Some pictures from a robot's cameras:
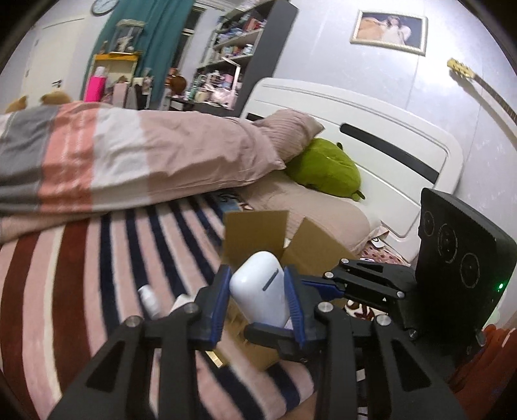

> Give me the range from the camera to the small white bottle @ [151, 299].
around 27.0 centimeters
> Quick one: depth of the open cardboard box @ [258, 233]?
around 31.4 centimeters
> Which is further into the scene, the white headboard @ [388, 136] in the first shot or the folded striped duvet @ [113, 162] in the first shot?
the white headboard
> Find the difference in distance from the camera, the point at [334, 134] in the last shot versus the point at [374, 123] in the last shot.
around 16.2 centimeters
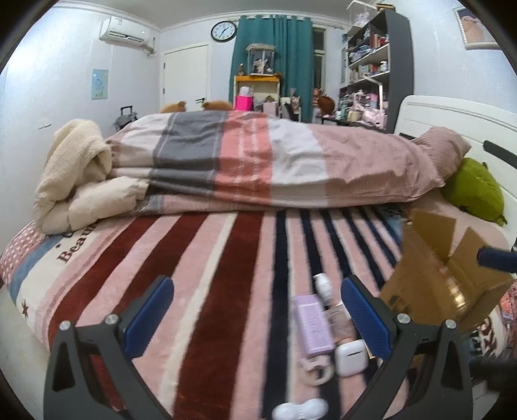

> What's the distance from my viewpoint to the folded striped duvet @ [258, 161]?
around 55.1 centimeters
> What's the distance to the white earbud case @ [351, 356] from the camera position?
around 18.8 centimeters
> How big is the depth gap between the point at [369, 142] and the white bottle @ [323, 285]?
around 24.7 centimeters
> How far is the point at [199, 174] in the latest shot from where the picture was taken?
around 52.1 centimeters
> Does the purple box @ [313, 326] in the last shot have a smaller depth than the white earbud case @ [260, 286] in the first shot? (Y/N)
N
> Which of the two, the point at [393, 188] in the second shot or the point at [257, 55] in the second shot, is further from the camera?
the point at [257, 55] in the second shot
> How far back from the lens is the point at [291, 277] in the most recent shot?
around 35.3 centimeters
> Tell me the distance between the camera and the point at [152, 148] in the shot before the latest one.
around 46.3 centimeters
